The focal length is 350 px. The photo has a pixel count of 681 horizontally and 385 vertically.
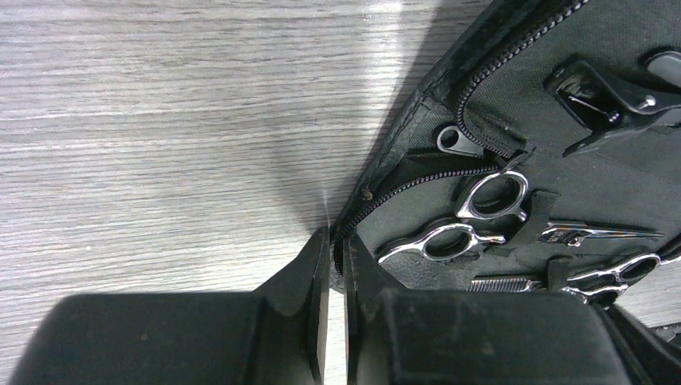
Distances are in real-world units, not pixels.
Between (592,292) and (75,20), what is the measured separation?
0.271 meters

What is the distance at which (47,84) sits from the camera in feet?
0.302

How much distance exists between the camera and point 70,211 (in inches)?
4.63

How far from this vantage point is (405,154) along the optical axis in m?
0.125

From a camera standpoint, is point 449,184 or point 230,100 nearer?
point 230,100

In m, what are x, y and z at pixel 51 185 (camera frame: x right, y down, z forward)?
(-0.093, -0.002, 0.110)

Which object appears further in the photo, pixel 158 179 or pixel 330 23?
pixel 158 179

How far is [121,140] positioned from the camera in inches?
4.17

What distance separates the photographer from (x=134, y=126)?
0.104 metres

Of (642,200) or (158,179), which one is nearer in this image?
(158,179)

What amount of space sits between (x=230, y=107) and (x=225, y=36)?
0.021 meters

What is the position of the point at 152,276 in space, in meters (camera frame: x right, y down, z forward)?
(-0.080, 0.035, 0.146)

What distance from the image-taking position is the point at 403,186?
0.426 ft

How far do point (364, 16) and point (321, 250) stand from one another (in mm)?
73

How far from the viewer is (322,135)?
0.119 meters

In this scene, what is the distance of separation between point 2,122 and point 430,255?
0.156 metres

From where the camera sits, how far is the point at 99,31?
0.285 feet
